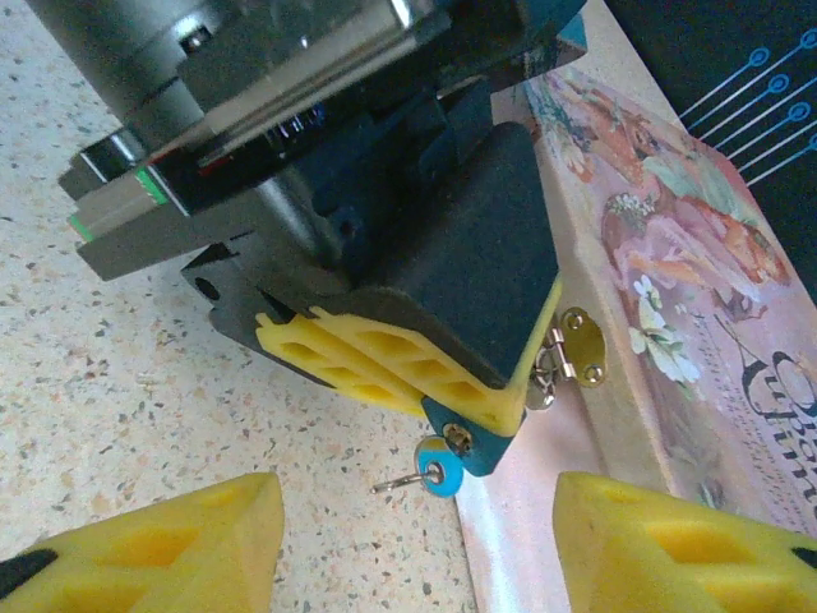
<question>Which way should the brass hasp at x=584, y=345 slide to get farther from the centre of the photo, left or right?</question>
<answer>right</answer>
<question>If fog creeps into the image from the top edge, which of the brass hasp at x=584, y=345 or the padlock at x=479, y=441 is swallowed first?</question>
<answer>the brass hasp</answer>
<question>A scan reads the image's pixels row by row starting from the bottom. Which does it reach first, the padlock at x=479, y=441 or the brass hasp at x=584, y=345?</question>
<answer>the padlock</answer>
